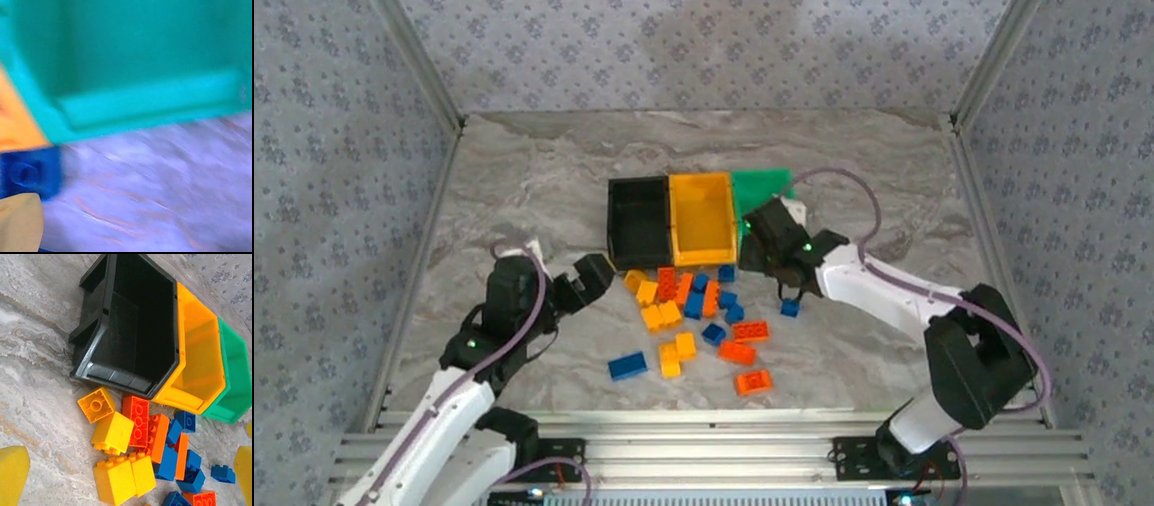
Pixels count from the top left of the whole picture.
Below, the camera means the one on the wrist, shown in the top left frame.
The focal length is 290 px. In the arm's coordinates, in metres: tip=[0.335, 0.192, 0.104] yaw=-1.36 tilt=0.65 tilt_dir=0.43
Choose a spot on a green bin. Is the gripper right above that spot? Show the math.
Green bin: pixel (153, 106)
Where the gripper would land: (172, 180)
Offset right in the image ≈ -0.006 m
Offset up in the image ≈ 0.040 m
Image right, in the arm's axes = (cos(yaw), sin(yaw)) = (cos(-1.36), sin(-1.36)) = (0.209, -0.978)
Image up, in the arm's axes = (-sin(yaw), cos(yaw)) = (0.978, 0.209)
Move = offset right × image right + offset up × image up = -0.006 × (0.209, -0.978) + 0.040 × (0.978, 0.209) = (0.038, 0.014) m
Target = tip + move = (0.335, 0.192) + (0.038, 0.014) = (0.373, 0.206) m
Length of the move = √(0.038² + 0.014²) = 0.040 m
Lined up (within 0.02 m)? 0.040 ≥ 0.02, so no
